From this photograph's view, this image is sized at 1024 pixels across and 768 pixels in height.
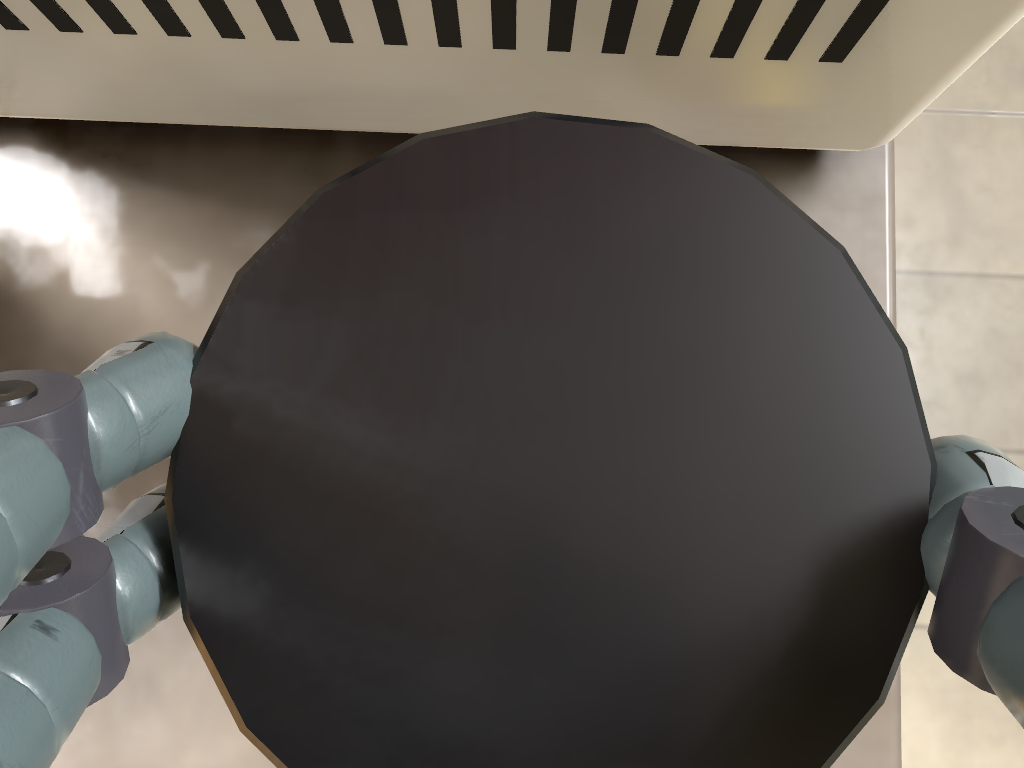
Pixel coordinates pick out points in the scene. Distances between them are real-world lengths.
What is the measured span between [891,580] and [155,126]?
11.30 inches

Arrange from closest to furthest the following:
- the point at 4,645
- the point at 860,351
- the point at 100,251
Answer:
1. the point at 4,645
2. the point at 860,351
3. the point at 100,251

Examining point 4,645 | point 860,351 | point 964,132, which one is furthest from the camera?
point 964,132

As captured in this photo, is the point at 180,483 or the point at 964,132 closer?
the point at 180,483

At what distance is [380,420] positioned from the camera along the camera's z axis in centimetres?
11.5

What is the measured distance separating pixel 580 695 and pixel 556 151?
70 mm

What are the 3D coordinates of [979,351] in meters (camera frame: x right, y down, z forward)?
(0.811, -0.056, 1.556)

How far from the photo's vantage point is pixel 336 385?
0.380ft

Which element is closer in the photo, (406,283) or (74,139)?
(406,283)

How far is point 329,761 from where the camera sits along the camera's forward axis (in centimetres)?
11.0

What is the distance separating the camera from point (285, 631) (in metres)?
0.11

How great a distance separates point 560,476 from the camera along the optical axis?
11.4 cm

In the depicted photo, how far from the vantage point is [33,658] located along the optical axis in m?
0.10

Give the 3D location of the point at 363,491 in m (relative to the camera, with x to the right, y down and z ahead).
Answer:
(-0.019, 0.014, 0.114)

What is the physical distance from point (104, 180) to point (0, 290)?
51 mm

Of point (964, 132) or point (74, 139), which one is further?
point (964, 132)

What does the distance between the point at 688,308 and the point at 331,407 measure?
4.8cm

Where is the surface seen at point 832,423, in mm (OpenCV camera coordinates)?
(41, 5, 115)

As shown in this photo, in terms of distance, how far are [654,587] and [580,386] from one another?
2.7 cm

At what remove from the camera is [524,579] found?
11.3 cm

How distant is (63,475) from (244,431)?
2.4 centimetres

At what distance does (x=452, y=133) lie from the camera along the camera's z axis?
0.393 feet

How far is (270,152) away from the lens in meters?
0.31
